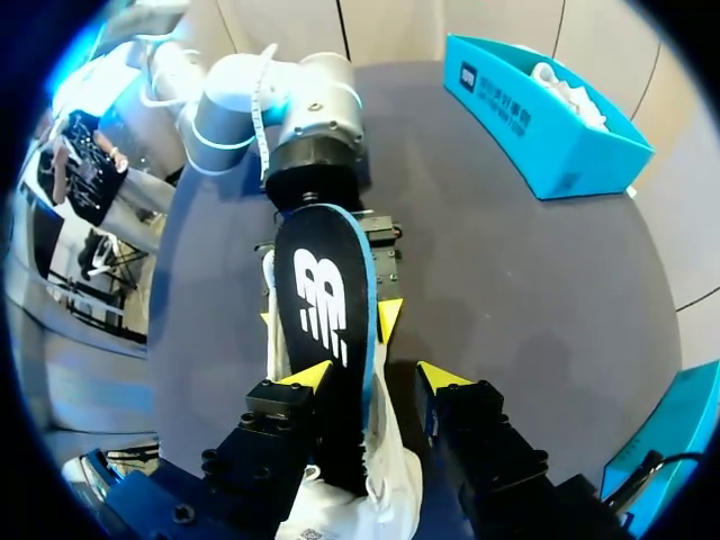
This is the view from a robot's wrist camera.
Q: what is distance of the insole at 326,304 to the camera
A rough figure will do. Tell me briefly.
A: About 0.11 m from the camera.
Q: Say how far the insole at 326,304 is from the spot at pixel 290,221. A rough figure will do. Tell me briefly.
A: They're about 0.04 m apart.
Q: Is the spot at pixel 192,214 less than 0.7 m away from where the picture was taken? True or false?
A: true
